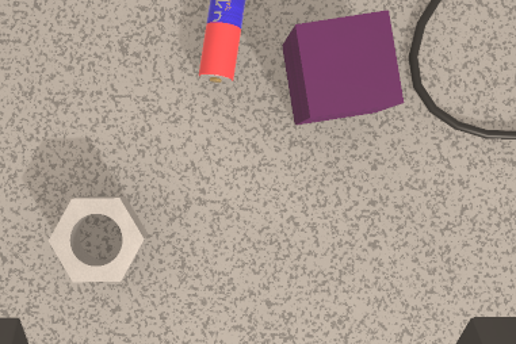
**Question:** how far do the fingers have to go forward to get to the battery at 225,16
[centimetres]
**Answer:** Looks like 14.4 cm.

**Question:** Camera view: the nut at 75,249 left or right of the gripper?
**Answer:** My answer: left.

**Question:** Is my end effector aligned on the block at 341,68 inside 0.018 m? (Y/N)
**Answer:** N.

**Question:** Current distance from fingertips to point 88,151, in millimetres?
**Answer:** 142 mm away.

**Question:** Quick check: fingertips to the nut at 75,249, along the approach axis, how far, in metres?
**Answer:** Looks like 0.083 m.

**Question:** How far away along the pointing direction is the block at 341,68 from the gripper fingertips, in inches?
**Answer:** 4.5 in or so.

